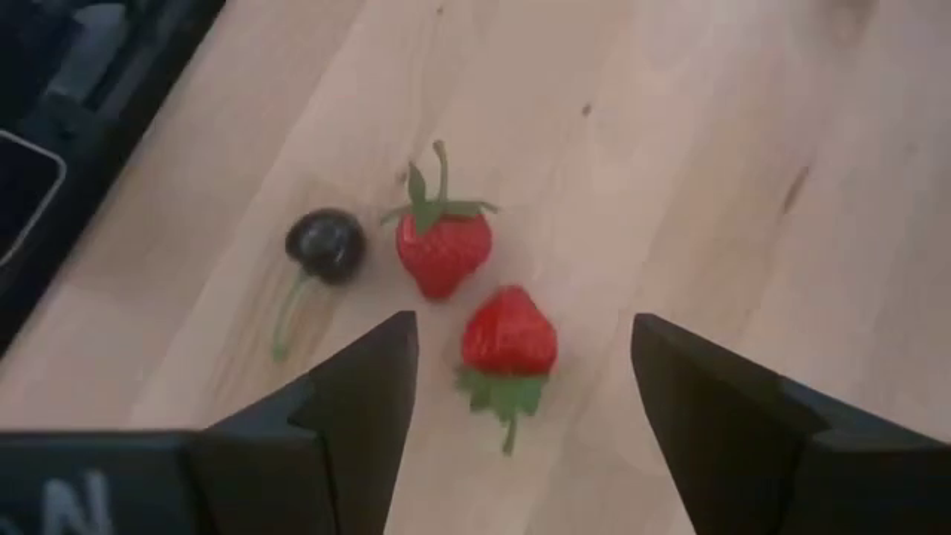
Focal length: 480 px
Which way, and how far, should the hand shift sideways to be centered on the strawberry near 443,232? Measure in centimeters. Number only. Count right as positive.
-2.0
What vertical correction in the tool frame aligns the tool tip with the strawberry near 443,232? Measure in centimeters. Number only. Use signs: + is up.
1.3
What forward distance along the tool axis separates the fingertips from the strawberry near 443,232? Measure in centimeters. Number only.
4.6
